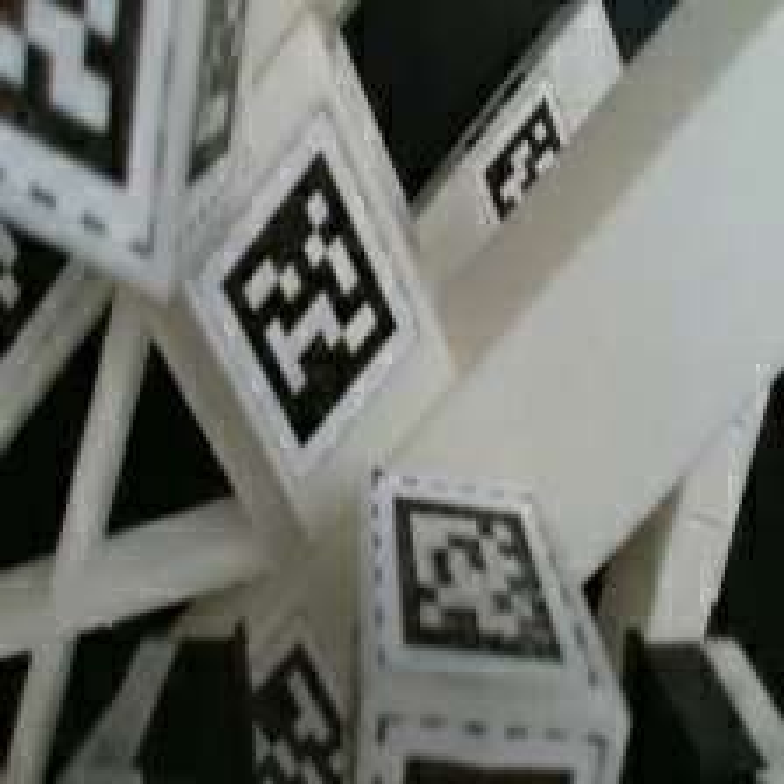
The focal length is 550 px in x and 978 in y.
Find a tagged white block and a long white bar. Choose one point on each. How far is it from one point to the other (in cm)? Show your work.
Tagged white block: at (313, 309), depth ~ 9.2 cm
Long white bar: at (617, 323), depth ~ 9.4 cm
Difference across the image ~ 5.1 cm
Depth difference = 9.4 - 9.2 = 0.2 cm
Straight-line distance = sqrt(difference across the image**2 + depth difference**2) = sqrt(5.1**2 + 0.2**2) = 5.1 cm
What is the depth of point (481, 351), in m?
0.10
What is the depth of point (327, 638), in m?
0.10
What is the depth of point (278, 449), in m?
0.10
